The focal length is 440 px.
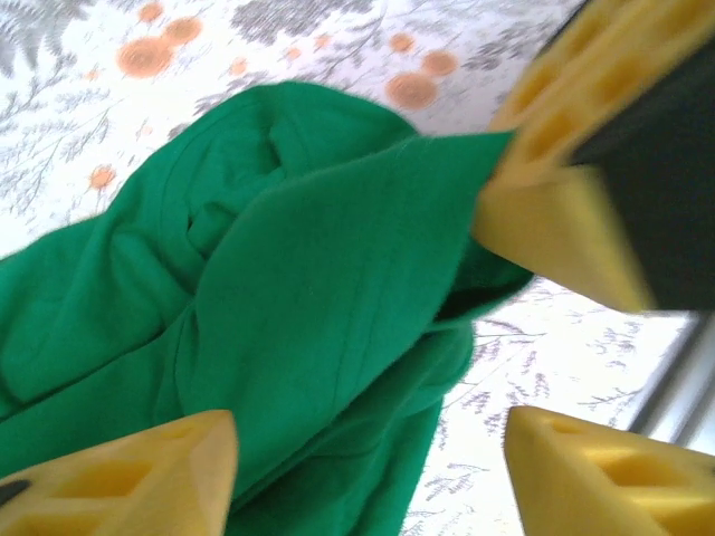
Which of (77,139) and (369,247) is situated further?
(77,139)

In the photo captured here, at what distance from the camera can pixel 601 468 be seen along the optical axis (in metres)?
0.071

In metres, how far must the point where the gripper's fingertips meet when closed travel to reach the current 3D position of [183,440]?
0.038

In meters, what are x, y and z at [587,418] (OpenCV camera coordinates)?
(0.130, 0.086, 0.249)

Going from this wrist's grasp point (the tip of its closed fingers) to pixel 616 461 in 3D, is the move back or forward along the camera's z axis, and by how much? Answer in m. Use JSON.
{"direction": "back", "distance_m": 0.022}

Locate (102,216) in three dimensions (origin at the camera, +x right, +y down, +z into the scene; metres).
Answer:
(-0.146, -0.030, 0.244)

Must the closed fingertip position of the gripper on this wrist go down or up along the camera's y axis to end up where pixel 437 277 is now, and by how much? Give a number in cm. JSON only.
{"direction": "up", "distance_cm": 3.2}

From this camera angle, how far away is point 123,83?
342 millimetres

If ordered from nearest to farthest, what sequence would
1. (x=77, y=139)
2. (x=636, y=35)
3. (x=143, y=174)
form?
(x=636, y=35), (x=143, y=174), (x=77, y=139)

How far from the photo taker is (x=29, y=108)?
12.93 inches

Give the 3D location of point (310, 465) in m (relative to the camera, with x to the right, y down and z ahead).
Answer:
(-0.024, 0.091, 0.201)

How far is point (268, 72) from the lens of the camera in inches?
13.85

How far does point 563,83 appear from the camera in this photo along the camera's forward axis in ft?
0.254

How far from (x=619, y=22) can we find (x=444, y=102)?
29.1 centimetres

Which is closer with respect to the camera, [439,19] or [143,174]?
[143,174]

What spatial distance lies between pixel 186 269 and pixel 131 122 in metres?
0.164

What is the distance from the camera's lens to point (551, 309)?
0.903 ft

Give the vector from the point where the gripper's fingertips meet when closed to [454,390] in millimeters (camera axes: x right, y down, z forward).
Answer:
(52, 36, 159)

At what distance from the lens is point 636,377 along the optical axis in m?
0.259

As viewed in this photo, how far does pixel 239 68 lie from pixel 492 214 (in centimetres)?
33.2

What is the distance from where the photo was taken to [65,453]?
0.610 ft

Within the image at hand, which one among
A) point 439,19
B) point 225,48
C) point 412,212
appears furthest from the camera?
point 439,19

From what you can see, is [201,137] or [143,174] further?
[201,137]

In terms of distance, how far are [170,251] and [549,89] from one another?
21.5cm

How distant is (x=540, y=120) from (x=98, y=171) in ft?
1.051

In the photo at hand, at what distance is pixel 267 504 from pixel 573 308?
21.2cm

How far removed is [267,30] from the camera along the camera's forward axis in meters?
0.372
